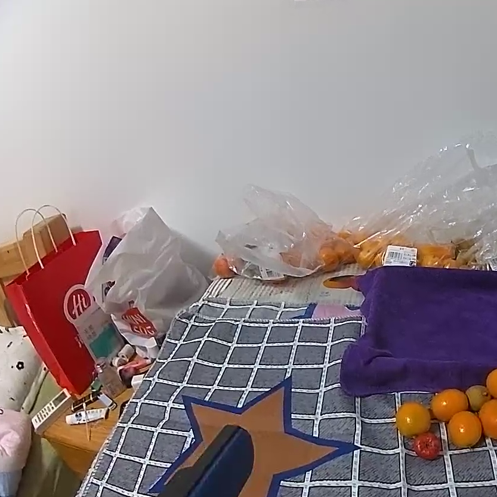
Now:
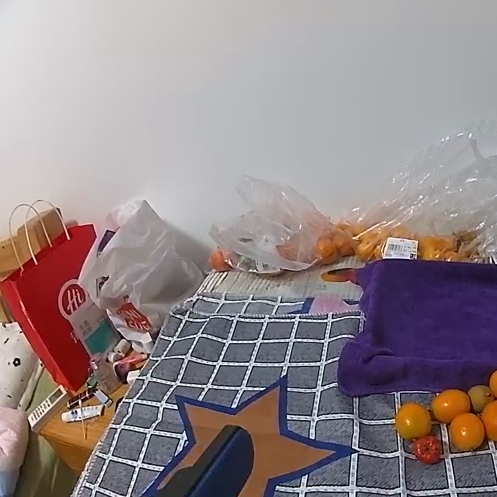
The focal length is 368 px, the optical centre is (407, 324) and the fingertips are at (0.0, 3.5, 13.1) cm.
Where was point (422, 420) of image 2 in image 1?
[421, 419]
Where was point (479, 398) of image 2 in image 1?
[476, 397]
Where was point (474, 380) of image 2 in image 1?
[472, 380]
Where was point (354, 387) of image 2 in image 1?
[355, 388]
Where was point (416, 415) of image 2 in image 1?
[415, 413]
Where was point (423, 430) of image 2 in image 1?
[422, 427]
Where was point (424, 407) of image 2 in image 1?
[424, 406]
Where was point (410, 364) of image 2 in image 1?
[410, 365]
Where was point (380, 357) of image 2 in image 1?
[381, 359]
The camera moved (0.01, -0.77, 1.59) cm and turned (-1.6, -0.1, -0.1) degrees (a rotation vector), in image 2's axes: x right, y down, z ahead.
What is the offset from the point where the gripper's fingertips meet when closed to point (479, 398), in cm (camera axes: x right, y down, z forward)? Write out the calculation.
Same point in image 1: (476, 397)
Lens distortion: small
Without the rotation = (476, 397) rotated by (1.6, 0.1, 0.1) degrees = (476, 387)
Parallax in y = 387 - 398 = -11 px
Pixels from centre = 387 - 324 = 63 px
Depth = (focal length × move down - pixels from centre × move ahead) / parallax = (368 × (-0.77) - 63 × 1.59) / (-11) = (-283.36 - 100.17) / (-11) = -383.53 / (-11) = 34.9 cm
Right of the camera ≈ 6.9 cm
Down from the camera ≈ 7.2 cm
From the fingertips = (right, down, depth) - fingertips = (6.9, 7.2, 34.9) - (0.0, 3.5, 13.1) = (6.9, 3.7, 21.8) cm
Between the fingers? no
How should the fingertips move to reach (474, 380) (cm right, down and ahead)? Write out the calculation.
Same point in image 1: (472, 380)
Lens distortion: small
Without the rotation = (472, 380) rotated by (1.6, 0.1, 0.1) degrees = (472, 370)
Parallax in y = 370 - 380 = -10 px
Pixels from centre = 370 - 324 = 46 px
Depth = (focal length × move down - pixels from centre × move ahead) / parallax = (368 × (-0.77) - 46 × 1.59) / (-10) = (-283.36 - 73.14) / (-10) = -356.5 / (-10) = 35.6 cm
Right of the camera = (x - centre x) × depth / focal length = (474 - 407) × 35.6 / 368 = 6.5 cm
Down from the camera = (y - centre y) × depth / focal length = (380 - 324) × 35.6 / 368 = 5.4 cm
From the fingertips = (right, down, depth) - fingertips = (6.5, 5.4, 35.6) - (0.0, 3.5, 13.1) = (6.5, 1.9, 22.5) cm
Between the fingers? no
